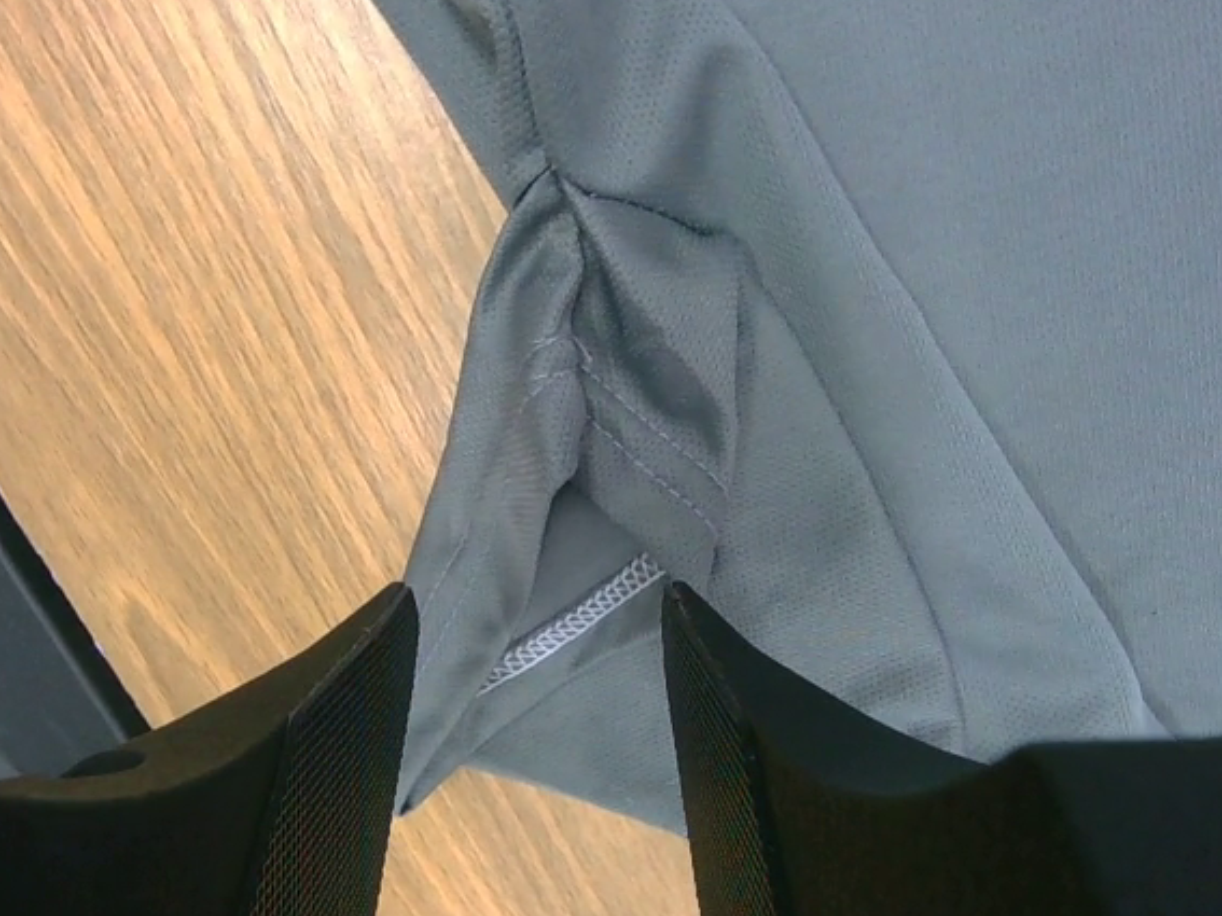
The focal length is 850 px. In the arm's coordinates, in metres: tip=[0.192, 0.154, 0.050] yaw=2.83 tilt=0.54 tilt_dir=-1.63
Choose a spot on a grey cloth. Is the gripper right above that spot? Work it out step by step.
Grey cloth: pixel (861, 324)
Where the gripper would land: (560, 531)
Offset right in the image ≈ 0.056 m
Offset up in the image ≈ 0.044 m
Image right, in the arm's axes = (cos(yaw), sin(yaw)) = (cos(2.83), sin(2.83)) = (-0.952, 0.307)
Image up, in the arm's axes = (-sin(yaw), cos(yaw)) = (-0.307, -0.952)
Move = offset right × image right + offset up × image up = 0.056 × (-0.952, 0.307) + 0.044 × (-0.307, -0.952) = (-0.067, -0.025) m
New position = tip + move = (0.192, 0.154) + (-0.067, -0.025) = (0.125, 0.129) m
Distance to move = √((-0.067)² + (-0.025)²) = 0.072 m
Lined up (within 0.02 m)? 0.072 ≥ 0.02, so no
